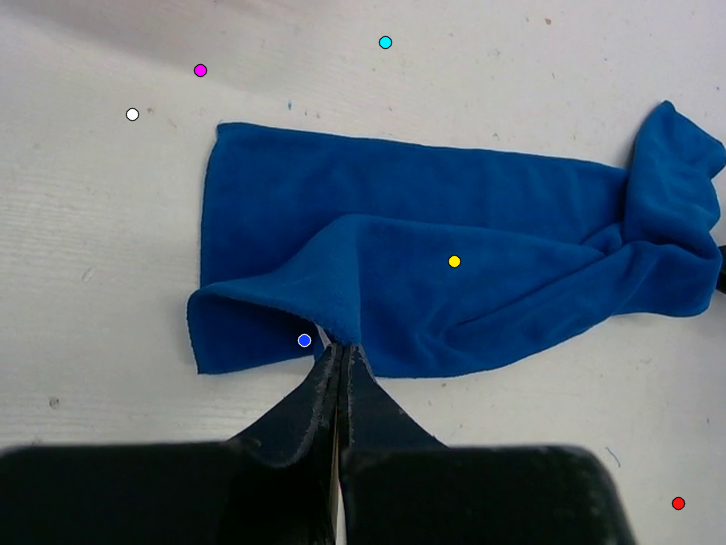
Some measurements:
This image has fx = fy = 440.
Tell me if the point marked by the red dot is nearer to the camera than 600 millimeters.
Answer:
Yes
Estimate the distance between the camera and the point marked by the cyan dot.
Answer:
299 millimeters from the camera.
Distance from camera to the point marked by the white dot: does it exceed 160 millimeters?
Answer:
Yes
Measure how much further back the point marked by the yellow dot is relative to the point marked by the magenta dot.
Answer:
Approximately 45 millimeters.
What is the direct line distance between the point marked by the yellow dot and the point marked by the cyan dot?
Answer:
They're about 156 millimeters apart.
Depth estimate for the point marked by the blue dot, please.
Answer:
That's 248 millimeters.
